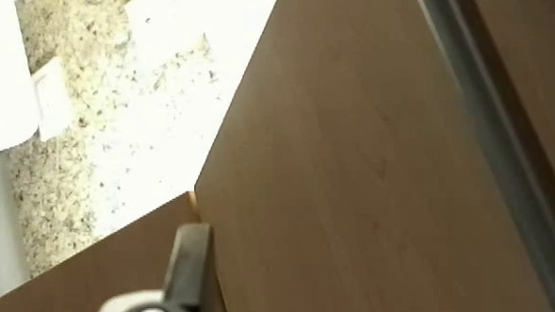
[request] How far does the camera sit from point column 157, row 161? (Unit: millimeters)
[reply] Approx. 952 mm.
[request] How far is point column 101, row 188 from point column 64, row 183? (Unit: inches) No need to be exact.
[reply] Approx. 3 in.
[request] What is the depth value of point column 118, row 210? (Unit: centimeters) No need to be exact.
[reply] Approx. 98 cm.
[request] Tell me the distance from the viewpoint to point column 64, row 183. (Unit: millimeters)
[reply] Approx. 1060 mm.
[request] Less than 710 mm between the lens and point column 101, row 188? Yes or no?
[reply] No.
